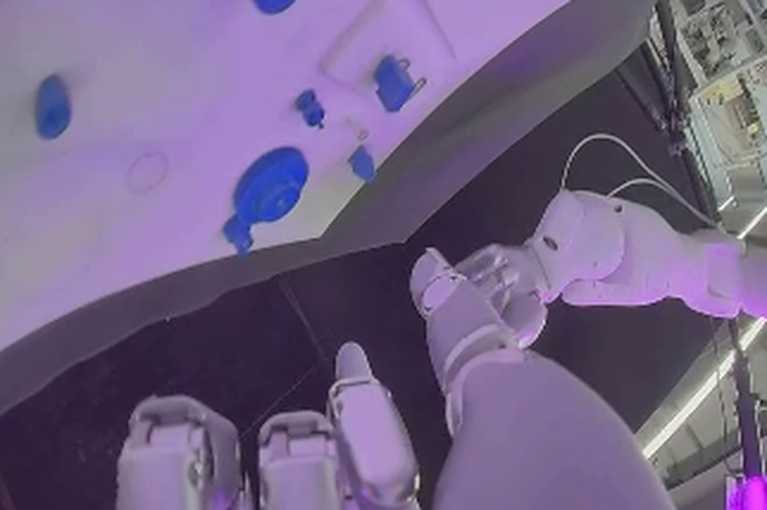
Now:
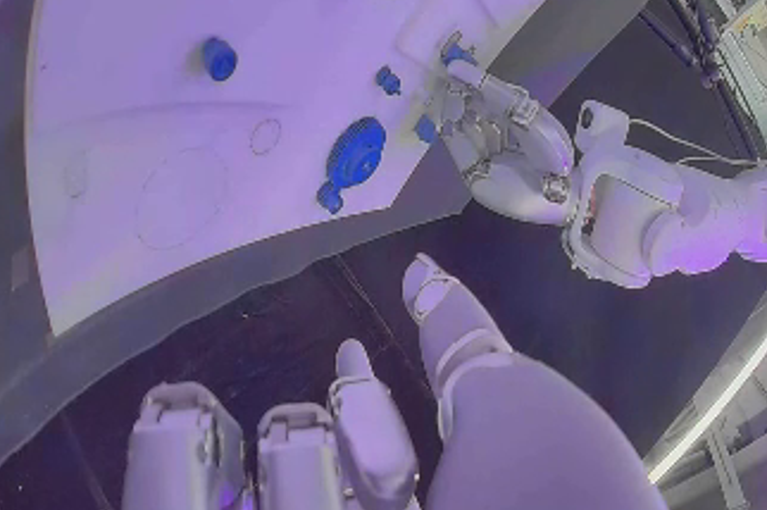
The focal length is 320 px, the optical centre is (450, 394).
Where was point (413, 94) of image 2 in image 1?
[345, 123]
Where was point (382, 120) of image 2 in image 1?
[304, 150]
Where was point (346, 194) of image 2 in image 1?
[257, 231]
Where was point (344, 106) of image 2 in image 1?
[252, 135]
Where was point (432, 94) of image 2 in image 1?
[369, 125]
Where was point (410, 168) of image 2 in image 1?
[342, 202]
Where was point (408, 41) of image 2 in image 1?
[339, 64]
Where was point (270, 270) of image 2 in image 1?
[172, 305]
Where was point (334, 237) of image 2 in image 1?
[251, 268]
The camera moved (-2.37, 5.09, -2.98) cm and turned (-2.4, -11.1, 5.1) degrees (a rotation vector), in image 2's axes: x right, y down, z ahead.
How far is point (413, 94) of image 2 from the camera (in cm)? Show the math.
Same point in image 1: (345, 123)
Lens distortion: too large to triangulate
Depth ~ 25.7 cm
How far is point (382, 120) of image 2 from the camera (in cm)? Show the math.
Same point in image 1: (304, 150)
Lens distortion: too large to triangulate
Depth ~ 25.9 cm
